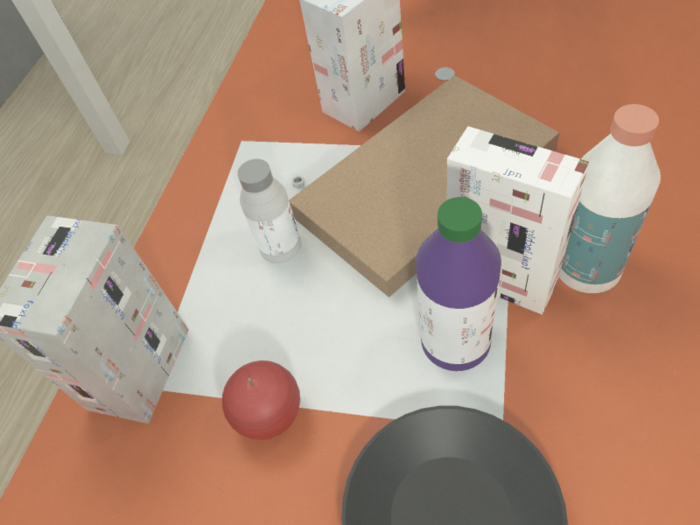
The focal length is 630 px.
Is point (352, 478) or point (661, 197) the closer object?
point (352, 478)

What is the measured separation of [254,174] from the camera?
567mm

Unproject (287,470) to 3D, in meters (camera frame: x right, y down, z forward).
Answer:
(-0.052, 0.174, 0.526)

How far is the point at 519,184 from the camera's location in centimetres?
46.2

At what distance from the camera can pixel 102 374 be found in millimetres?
488

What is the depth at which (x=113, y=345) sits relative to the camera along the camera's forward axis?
0.497m

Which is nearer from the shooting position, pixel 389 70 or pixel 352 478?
pixel 352 478

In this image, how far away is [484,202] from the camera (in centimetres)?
49.9

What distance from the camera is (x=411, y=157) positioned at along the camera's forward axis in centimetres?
67.2

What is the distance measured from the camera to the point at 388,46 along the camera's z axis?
0.705 m

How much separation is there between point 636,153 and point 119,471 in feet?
1.612

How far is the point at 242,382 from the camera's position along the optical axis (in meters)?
0.511

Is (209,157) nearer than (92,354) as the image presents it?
No

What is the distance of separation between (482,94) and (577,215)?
0.814ft

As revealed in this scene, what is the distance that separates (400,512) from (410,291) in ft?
0.675

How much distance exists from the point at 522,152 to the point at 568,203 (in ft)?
0.175

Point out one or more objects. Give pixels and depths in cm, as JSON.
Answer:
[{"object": "box", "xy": [403, 181], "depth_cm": 65.4}, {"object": "coin", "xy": [444, 73], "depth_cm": 78.4}, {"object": "bottle", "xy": [612, 202], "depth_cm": 48.3}]

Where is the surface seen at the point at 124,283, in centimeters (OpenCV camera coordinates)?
(-17.9, 1.6, 50.1)
